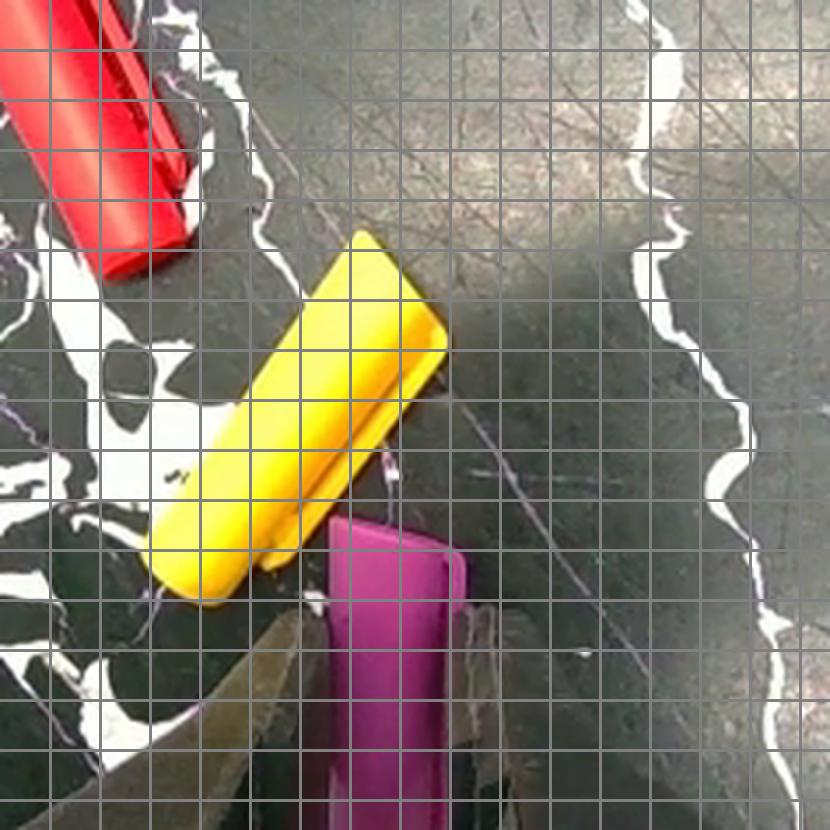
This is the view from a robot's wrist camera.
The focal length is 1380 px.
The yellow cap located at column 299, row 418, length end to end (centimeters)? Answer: approx. 4 cm
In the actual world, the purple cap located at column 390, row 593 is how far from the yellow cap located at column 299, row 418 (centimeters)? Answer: approx. 2 cm
